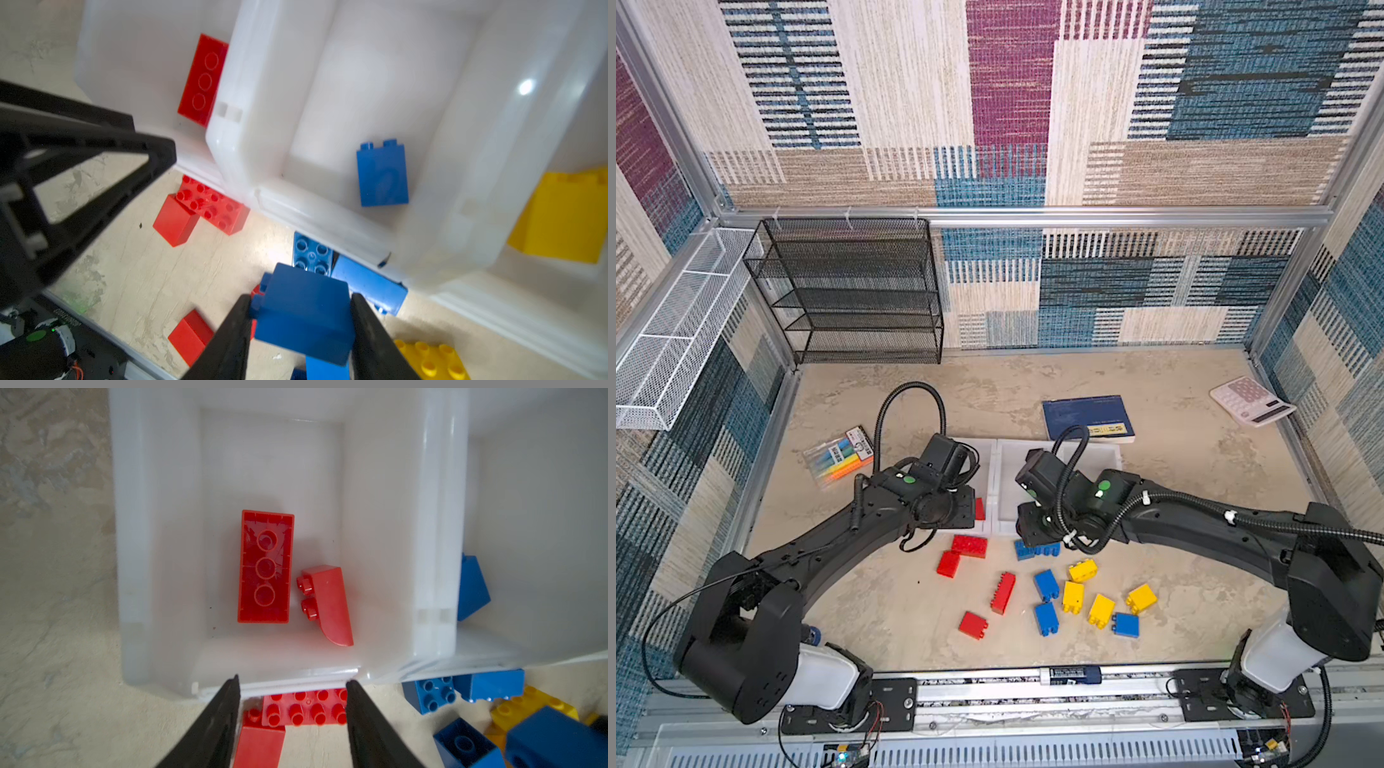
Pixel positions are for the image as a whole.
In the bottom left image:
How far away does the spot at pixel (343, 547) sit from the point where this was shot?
About 160 millimeters.
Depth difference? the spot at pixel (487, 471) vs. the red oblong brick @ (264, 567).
About 39 millimeters.
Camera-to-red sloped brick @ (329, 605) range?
About 131 millimeters.
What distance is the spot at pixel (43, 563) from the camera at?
About 135 millimeters.
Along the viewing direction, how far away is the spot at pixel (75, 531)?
About 136 millimeters.
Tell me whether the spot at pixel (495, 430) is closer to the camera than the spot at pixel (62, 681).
No.
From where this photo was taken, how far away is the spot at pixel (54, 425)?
About 131 millimeters.
